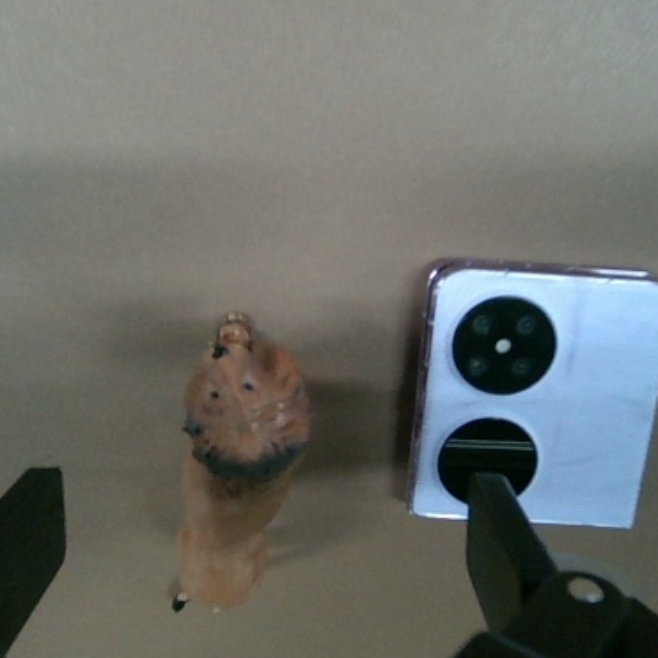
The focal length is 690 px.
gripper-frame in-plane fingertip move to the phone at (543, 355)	8.1 cm right, then 2.8 cm up.
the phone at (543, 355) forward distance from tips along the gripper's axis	4.6 cm.
